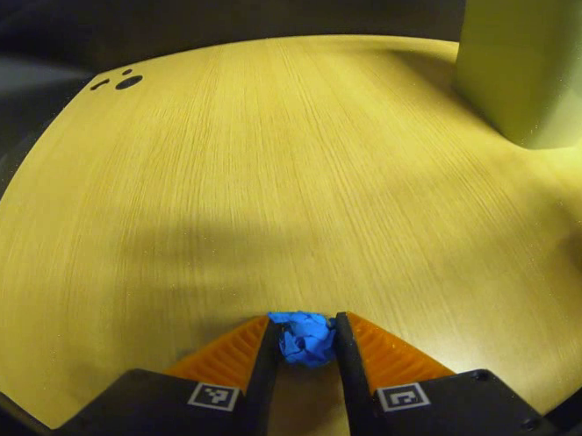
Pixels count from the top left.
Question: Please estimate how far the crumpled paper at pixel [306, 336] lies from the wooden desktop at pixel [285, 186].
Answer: 5.6 inches

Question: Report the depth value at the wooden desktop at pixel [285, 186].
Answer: 8.9 inches

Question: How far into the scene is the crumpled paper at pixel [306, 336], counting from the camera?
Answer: 4.6 inches

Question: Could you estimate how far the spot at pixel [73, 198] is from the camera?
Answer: 9.0 inches

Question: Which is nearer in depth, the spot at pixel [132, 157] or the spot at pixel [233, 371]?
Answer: The spot at pixel [233, 371]

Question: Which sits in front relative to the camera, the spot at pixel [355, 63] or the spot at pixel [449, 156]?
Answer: The spot at pixel [449, 156]

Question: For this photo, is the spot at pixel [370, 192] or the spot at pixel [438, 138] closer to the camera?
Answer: The spot at pixel [370, 192]

